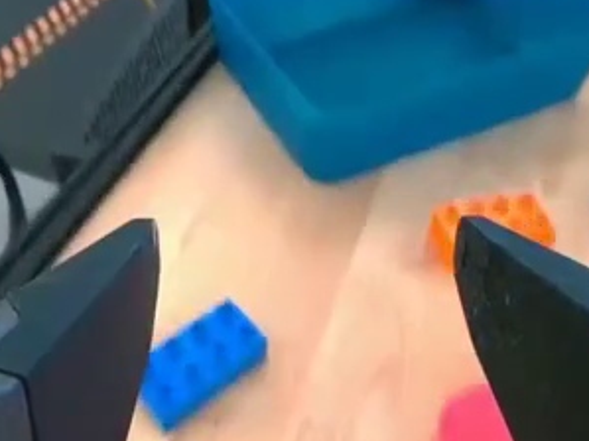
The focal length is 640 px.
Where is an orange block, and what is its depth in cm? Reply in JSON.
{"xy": [513, 209], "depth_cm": 37.2}
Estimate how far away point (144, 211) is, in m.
0.401
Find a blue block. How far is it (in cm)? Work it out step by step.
Position in the image: (215, 349)
Opposite edges: (145, 402), (251, 323)
Apparent size = sqrt((251 - 145)^2 + (402 - 323)^2) = 132 px
True size: about 6.3 cm
Depth = focal length * true size / apparent size = 640 * 6.3 / 132 = 30.5 cm
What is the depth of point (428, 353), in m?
0.329
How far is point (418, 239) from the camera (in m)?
0.384
